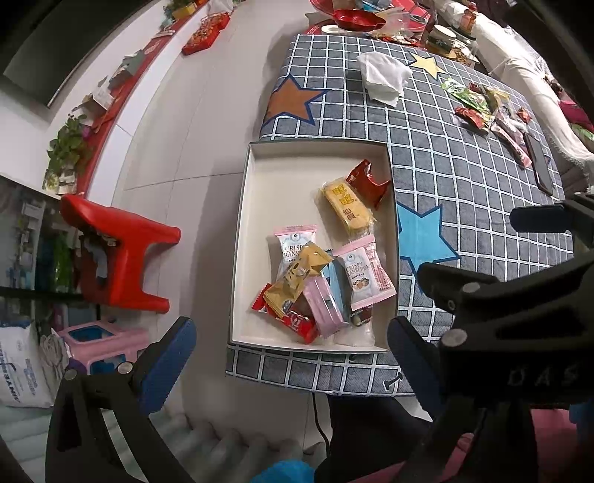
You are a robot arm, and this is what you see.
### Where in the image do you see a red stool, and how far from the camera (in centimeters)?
(119, 253), 64 cm

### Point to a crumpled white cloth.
(384, 77)

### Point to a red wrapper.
(367, 182)

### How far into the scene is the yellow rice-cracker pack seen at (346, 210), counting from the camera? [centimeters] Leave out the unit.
28

